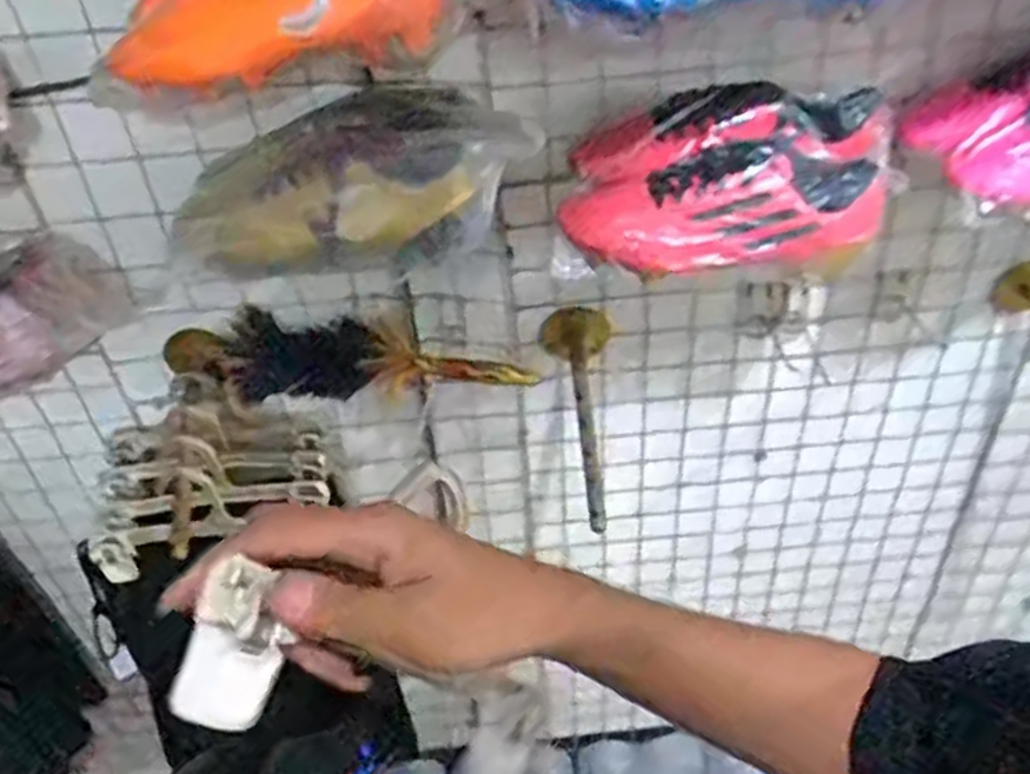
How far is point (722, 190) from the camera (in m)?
0.701
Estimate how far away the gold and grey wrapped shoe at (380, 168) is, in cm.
74.4
